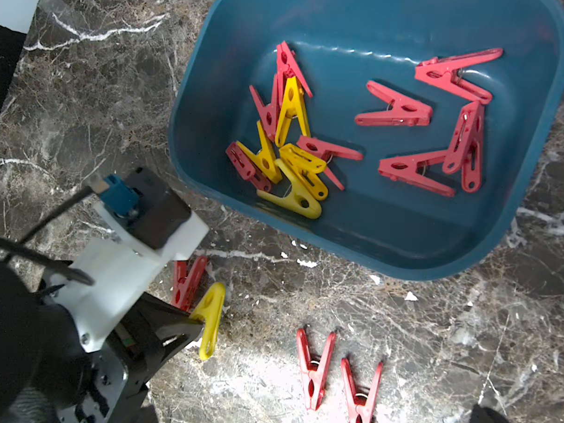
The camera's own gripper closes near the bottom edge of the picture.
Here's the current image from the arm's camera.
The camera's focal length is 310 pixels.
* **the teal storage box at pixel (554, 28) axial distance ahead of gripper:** 12 centimetres
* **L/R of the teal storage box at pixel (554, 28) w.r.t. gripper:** Right
